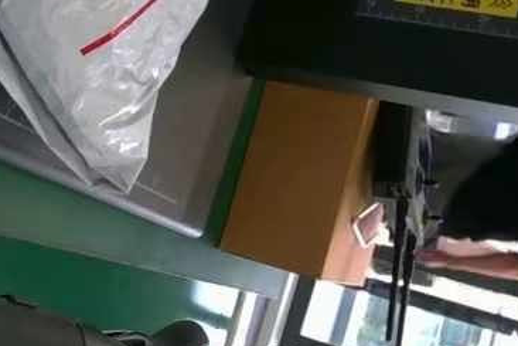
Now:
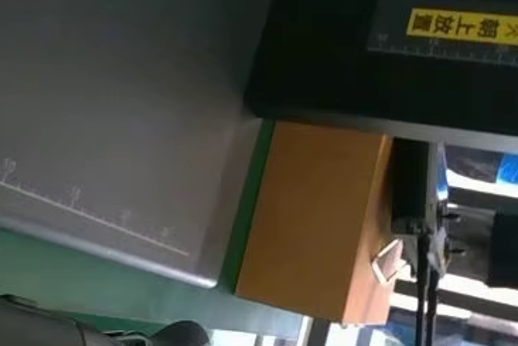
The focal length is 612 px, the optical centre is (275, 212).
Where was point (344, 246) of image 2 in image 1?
[326, 205]
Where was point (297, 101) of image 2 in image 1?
[287, 61]
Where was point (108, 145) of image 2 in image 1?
hidden
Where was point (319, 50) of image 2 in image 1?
[310, 12]
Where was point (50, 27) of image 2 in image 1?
out of view
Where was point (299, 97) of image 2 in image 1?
[289, 57]
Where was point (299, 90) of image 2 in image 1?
[289, 50]
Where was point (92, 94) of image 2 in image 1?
hidden
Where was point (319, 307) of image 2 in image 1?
[299, 263]
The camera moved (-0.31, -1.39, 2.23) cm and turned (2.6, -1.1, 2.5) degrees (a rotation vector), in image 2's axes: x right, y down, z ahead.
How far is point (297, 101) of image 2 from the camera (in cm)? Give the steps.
Same point in image 1: (287, 61)
Lens distortion: small
Corrected for the turn = (287, 61) rotated by (-2.6, 1.1, -2.5) degrees = (293, 89)
Parallax in y = 89 - 101 = -12 px
Pixels from centre = 89 - 212 = -123 px
Depth = (focal length * move down - pixels from centre * move ahead) / parallax = (612 * (-1.39) - (-123) * 2.23) / (-12) = (-850.68 - (-274.29)) / (-12) = -576.39 / (-12) = 48.0 cm
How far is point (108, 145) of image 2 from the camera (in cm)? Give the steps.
Same point in image 1: hidden, so can't triangulate
Depth by eye ≈ 34.4 cm
